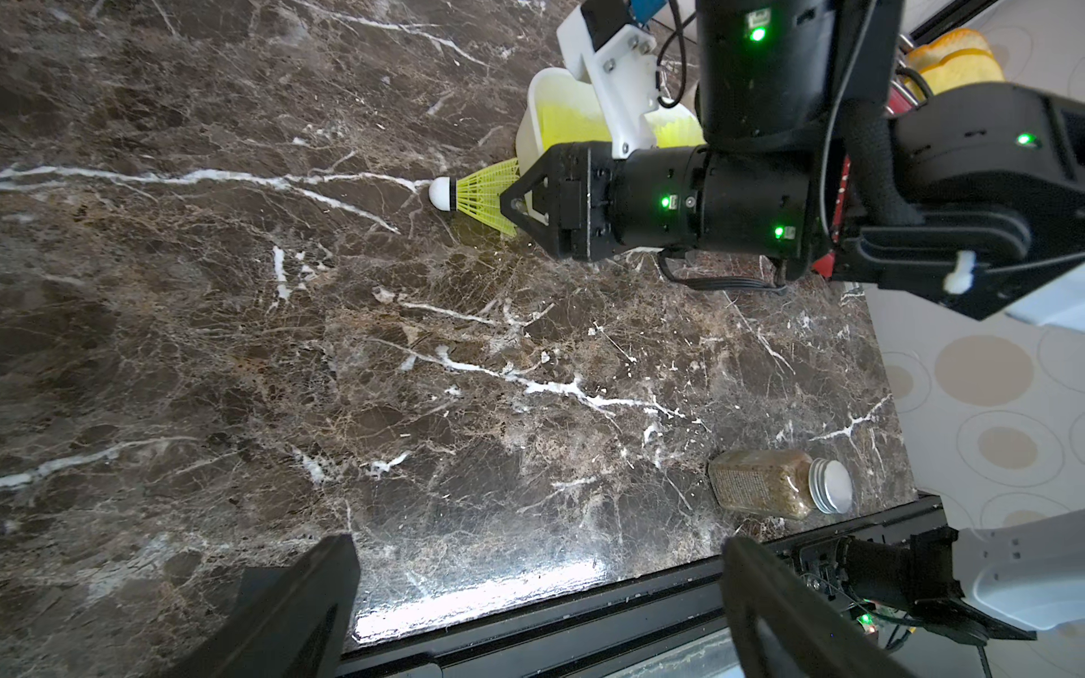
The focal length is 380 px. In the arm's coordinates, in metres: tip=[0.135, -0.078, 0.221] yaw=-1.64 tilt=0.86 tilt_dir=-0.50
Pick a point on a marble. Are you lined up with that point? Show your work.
Marble: pixel (291, 359)
Going straight down, the gripper lands at: (411, 491)
Offset right in the image ~ -0.089 m
Offset up in the image ~ 0.087 m
Image right, in the arm's axes = (cos(yaw), sin(yaw)) = (cos(-1.64), sin(-1.64)) = (-0.069, -0.998)
Image up, in the arm's axes = (-sin(yaw), cos(yaw)) = (0.998, -0.069)
Move = offset right * image right + offset up * image up = -0.089 * (-0.069, -0.998) + 0.087 * (0.998, -0.069) = (0.093, 0.083) m
New position = tip + move = (0.135, -0.078) + (0.093, 0.083) = (0.228, 0.005) m
Distance to move = sqrt(0.093**2 + 0.083**2) = 0.125 m
Lined up (within 0.02 m)? 0.125 >= 0.02, so no
